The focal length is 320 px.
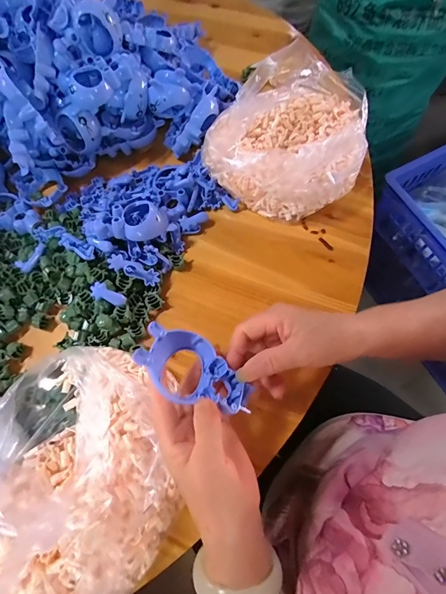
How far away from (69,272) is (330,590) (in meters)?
0.375

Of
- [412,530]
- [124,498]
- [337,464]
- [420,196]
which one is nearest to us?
[412,530]

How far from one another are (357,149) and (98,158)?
0.357 meters

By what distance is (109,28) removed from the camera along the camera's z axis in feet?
1.277

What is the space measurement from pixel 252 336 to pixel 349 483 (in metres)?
0.196

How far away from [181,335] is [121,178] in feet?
0.956

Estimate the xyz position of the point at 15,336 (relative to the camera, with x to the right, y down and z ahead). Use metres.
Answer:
(-0.243, 0.047, 0.373)

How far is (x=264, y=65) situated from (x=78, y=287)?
1.105ft

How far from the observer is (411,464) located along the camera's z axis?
0.823ft

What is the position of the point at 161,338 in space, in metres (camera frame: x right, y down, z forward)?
(-0.049, 0.033, 0.254)

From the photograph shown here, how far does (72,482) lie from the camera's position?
0.871ft

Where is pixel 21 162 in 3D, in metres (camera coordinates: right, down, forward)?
(-0.247, -0.166, 0.391)

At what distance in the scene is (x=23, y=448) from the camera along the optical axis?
29.0 centimetres

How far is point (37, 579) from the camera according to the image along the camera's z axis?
0.249 m

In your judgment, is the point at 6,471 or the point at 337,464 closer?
the point at 6,471

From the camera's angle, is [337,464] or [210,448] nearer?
[210,448]

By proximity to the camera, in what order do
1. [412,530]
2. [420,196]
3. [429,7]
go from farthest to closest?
1. [420,196]
2. [429,7]
3. [412,530]

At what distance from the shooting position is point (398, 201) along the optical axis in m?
0.855

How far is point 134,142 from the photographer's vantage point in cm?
46.3

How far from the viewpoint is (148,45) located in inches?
17.25

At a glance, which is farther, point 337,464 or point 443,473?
point 337,464

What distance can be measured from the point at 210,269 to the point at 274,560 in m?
0.289

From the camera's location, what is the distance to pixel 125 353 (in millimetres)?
330
